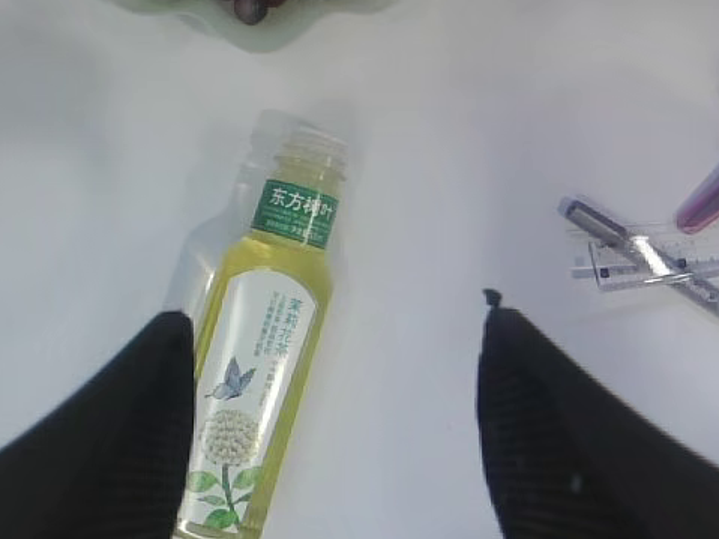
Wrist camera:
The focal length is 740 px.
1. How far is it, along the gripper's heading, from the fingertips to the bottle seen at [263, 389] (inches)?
7.3
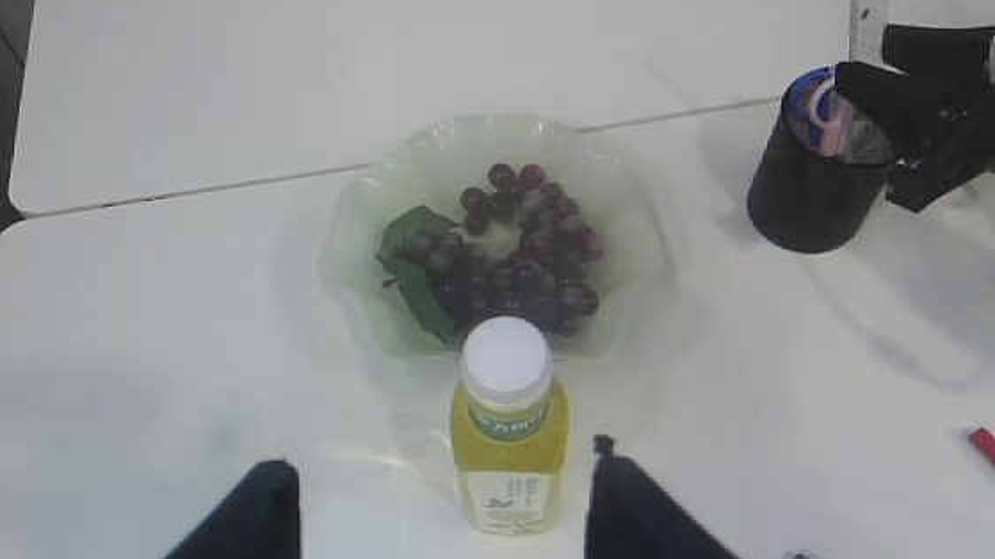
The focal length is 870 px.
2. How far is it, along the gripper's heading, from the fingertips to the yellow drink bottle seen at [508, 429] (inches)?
10.4
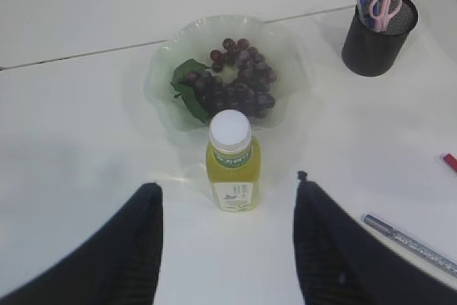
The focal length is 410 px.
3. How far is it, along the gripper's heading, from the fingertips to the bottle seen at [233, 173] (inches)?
10.9
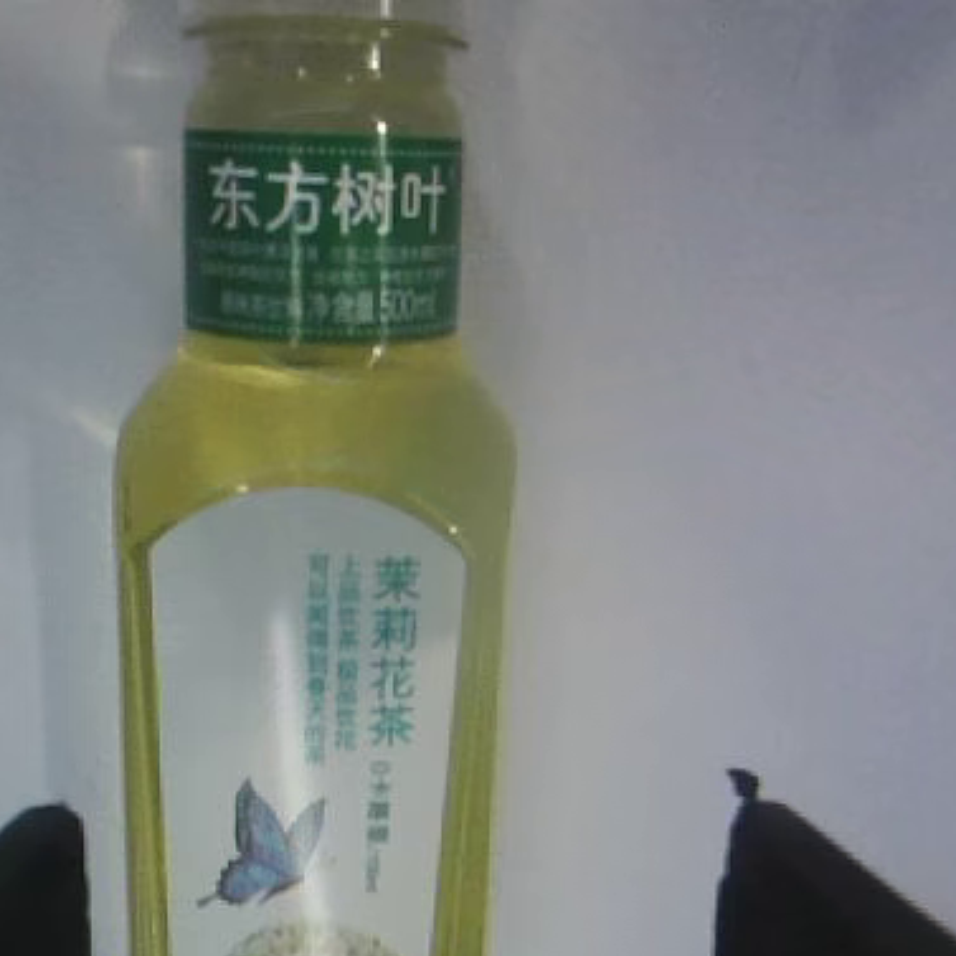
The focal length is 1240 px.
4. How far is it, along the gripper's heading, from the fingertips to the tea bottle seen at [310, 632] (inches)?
2.1
